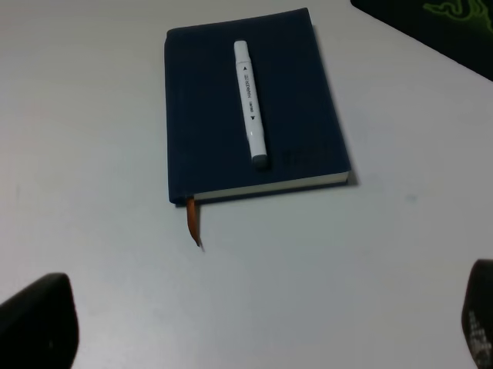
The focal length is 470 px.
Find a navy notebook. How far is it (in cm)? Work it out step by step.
Pixel: (211, 168)
Opposite edges: (166, 119), (329, 95)
Size in pixels = sqrt((329 - 166)**2 + (119 - 95)**2) = 165 px
Actual size ~ 15.4 cm
Depth = focal length * actual size / size in pixels = 470 * 15.4 / 165 = 43.9 cm
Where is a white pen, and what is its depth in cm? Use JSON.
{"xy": [252, 118], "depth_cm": 41.0}
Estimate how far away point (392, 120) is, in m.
0.442
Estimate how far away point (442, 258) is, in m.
0.366
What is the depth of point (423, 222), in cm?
38.3
